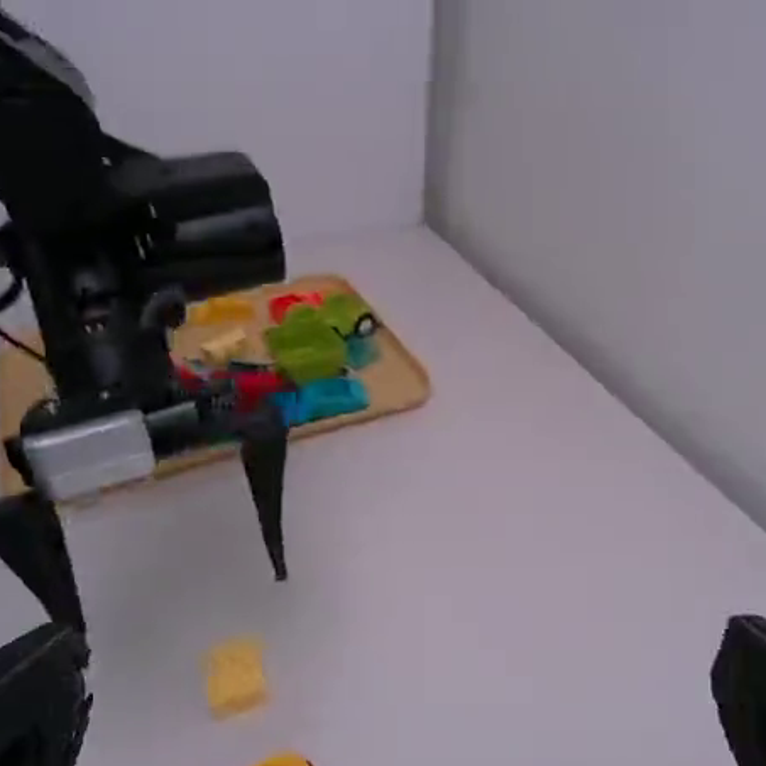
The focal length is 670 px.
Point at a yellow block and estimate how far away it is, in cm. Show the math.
Pixel: (237, 689)
Edges: (228, 642), (240, 710)
Apparent span = √((240 − 228)² + (710 − 642)²) = 69 px
Physical span ≈ 4.1 cm
Depth = focal length × physical span / apparent span = 670 × 4.1 / 69 = 39.8 cm
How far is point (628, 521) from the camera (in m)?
0.525
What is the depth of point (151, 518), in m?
0.505
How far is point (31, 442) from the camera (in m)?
0.230
